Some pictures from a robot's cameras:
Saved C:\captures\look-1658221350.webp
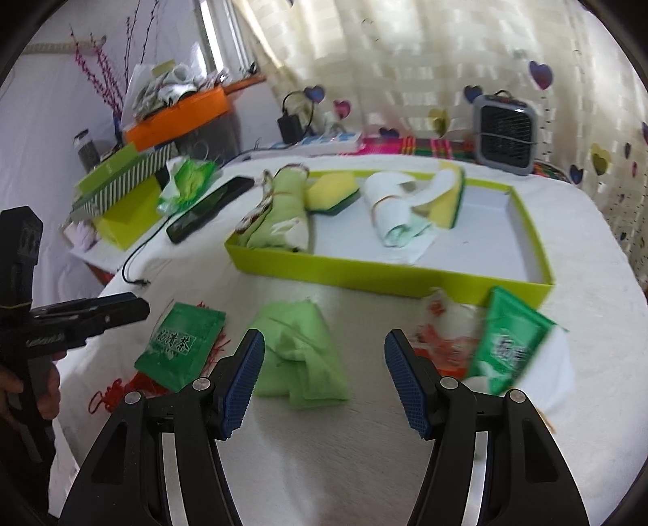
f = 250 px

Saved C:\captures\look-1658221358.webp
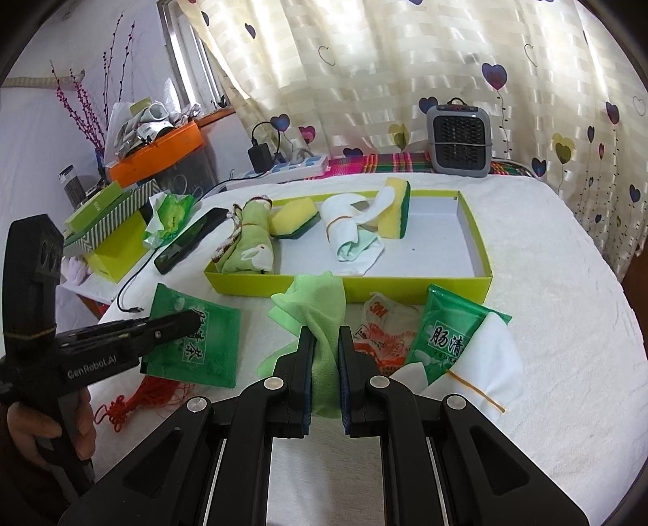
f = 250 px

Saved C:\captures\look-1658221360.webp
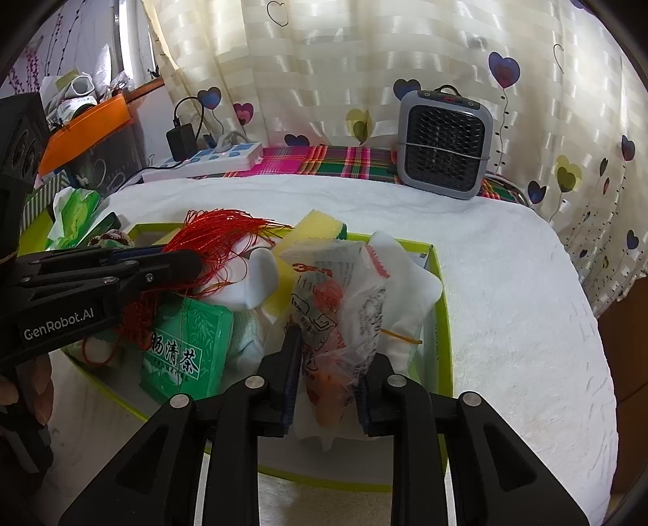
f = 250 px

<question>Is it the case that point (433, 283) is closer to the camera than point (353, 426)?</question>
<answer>no</answer>
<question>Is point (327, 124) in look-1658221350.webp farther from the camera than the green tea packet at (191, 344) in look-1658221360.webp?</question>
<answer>yes</answer>
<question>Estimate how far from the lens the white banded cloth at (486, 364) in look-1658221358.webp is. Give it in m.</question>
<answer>0.118 metres</answer>
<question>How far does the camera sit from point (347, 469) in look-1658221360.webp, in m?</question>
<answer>0.099 metres</answer>
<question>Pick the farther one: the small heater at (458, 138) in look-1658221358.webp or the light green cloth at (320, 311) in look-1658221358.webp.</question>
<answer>the small heater</answer>
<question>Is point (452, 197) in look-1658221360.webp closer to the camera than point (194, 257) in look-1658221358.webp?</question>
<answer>yes</answer>
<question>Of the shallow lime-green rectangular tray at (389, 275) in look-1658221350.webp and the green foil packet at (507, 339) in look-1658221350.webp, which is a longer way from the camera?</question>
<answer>the shallow lime-green rectangular tray</answer>
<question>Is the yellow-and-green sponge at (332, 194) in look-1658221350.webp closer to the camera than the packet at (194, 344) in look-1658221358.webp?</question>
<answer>no</answer>
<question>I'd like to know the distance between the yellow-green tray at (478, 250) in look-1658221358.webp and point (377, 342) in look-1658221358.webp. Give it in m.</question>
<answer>0.128 metres</answer>
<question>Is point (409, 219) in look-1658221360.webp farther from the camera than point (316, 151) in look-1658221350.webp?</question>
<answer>no</answer>
